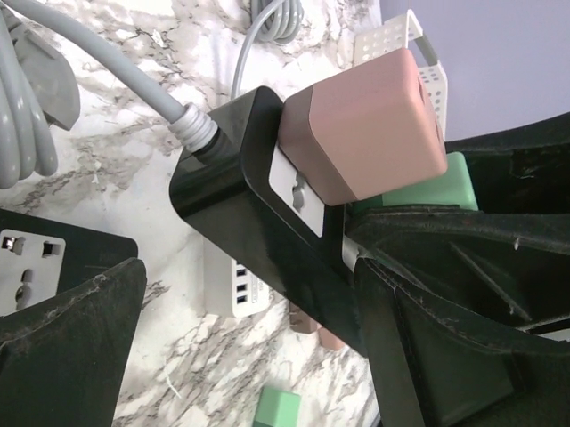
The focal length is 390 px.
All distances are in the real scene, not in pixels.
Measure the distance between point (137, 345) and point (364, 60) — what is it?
48.2cm

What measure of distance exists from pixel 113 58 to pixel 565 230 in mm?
155

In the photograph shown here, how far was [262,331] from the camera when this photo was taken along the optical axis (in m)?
0.384

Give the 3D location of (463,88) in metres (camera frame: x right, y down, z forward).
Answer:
(0.311, -0.218, 0.683)

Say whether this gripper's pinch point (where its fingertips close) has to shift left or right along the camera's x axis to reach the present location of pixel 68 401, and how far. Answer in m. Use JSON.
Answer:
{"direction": "left", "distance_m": 0.037}

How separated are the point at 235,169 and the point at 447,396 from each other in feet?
0.253

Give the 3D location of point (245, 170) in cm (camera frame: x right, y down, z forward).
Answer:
(-1.2, -1.3, 11.3)

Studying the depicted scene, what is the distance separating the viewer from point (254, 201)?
0.118 meters

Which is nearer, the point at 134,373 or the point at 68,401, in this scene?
the point at 68,401

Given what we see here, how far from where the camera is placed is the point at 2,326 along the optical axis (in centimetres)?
7.8

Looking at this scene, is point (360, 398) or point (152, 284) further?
point (360, 398)

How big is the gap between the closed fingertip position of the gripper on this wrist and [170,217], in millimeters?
161

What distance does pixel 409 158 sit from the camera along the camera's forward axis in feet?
0.420

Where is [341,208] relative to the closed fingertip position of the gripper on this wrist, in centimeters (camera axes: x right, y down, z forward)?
(3.6, -2.3, 1.0)

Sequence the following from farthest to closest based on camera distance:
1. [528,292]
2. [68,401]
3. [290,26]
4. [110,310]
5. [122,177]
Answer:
[290,26]
[122,177]
[528,292]
[110,310]
[68,401]

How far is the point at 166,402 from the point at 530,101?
683 mm

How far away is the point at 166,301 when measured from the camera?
286mm

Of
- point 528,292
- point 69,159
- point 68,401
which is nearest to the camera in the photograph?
point 68,401

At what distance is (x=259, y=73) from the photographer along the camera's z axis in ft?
1.267

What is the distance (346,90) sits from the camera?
12.4cm

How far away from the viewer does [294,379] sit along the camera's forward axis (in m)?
0.431

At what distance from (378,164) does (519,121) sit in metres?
0.646

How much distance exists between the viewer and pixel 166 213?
11.28 inches

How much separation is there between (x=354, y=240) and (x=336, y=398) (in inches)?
17.28

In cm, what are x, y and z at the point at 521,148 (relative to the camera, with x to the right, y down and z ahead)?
(9.2, -2.6, 15.4)

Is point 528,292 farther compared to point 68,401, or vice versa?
point 528,292

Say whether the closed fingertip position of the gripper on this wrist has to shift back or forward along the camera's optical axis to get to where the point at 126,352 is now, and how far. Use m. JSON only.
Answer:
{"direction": "back", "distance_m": 0.023}
